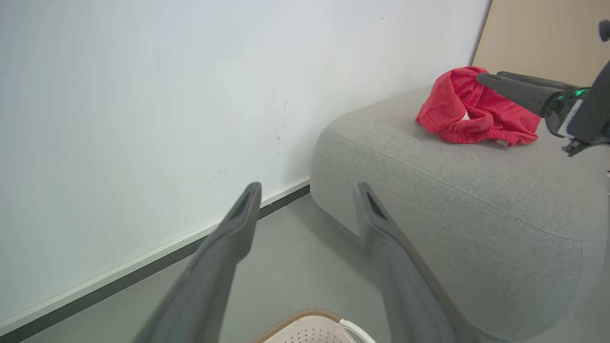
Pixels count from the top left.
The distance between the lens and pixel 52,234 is 0.411 m.
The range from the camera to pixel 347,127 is 0.530 m.
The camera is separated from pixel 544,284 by 0.308 m.
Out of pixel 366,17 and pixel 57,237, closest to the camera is pixel 57,237.
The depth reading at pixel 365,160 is 0.477 m.
